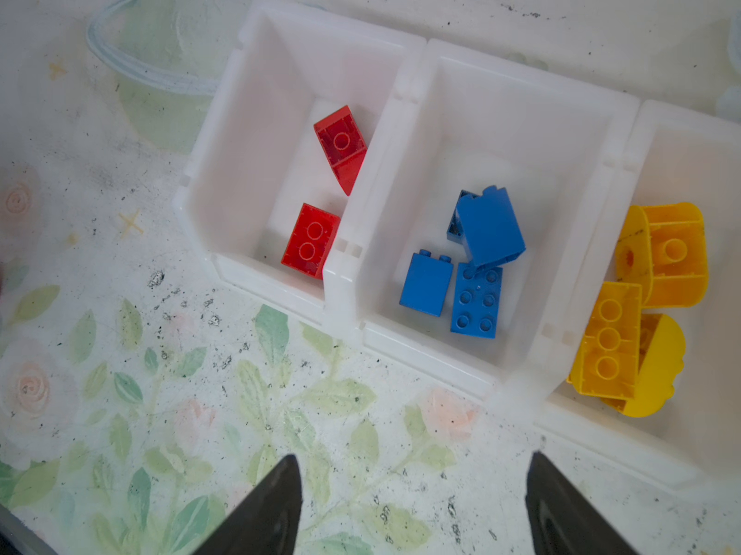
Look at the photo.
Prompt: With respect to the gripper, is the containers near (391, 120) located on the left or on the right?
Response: Left, I think.

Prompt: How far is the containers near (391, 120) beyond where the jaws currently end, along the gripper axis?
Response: Looks like 13.9 cm.

